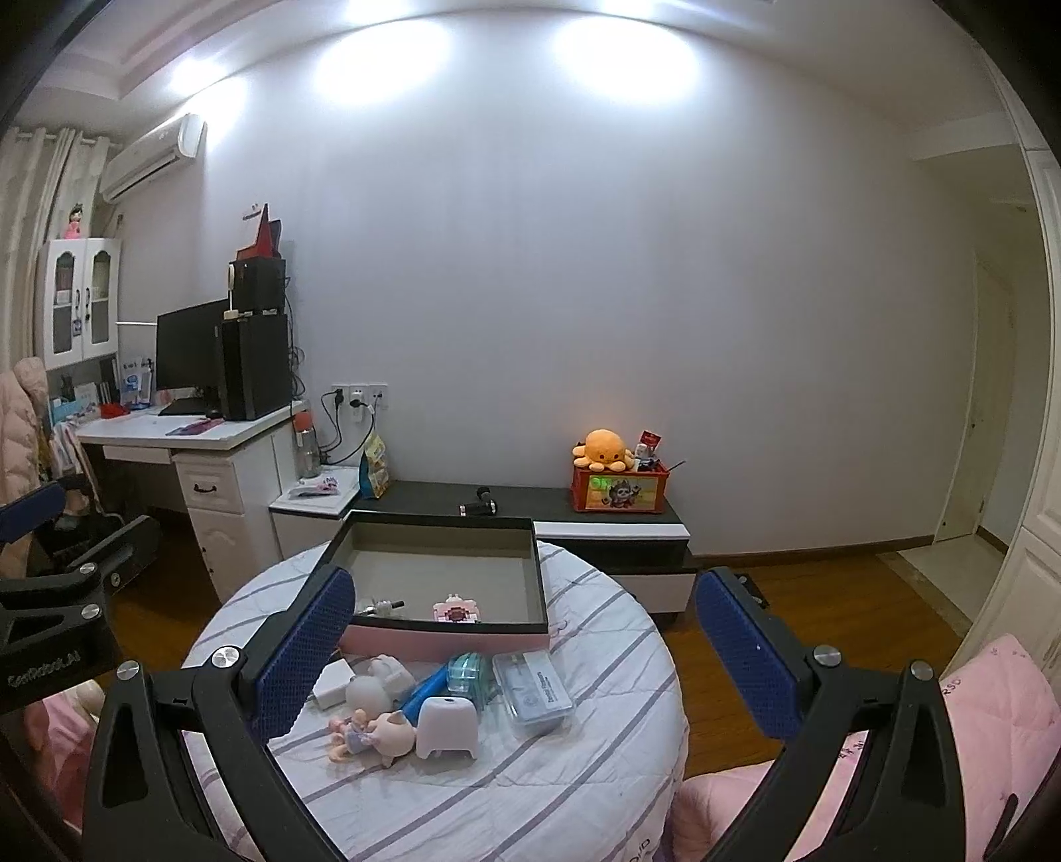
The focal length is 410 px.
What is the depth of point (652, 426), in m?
1.547
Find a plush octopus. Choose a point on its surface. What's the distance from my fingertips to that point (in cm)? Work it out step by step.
Where the fingertips would meet: pixel (525, 567), depth: about 12.9 cm
Plush octopus: pixel (605, 450), depth: about 136.9 cm
Forward = object depth - fingertip depth = 136.9 - 12.9 = 124.0 cm
Right of the fingertips: about 28.2 cm
Down from the fingertips: about -5.1 cm
Total distance = sqrt(forward^2 + right^2 + down^2) = sqrt(124.0^2 + 28.2^2 + (-5.1)^2) = 127.3 cm
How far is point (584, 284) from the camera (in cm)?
138.1
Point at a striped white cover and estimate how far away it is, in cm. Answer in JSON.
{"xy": [587, 791], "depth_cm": 24.6}
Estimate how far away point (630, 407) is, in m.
1.525
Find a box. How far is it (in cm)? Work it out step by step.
Pixel: (609, 492)
Edge pixels: (572, 492), (664, 488)
Span in pixels = sqrt((664 - 572)^2 + (492 - 488)^2) = 92 px
Actual span: about 33.6 cm
Depth = focal length * actual span / span in pixels = 410 * 33.6 / 92 = 149.7 cm
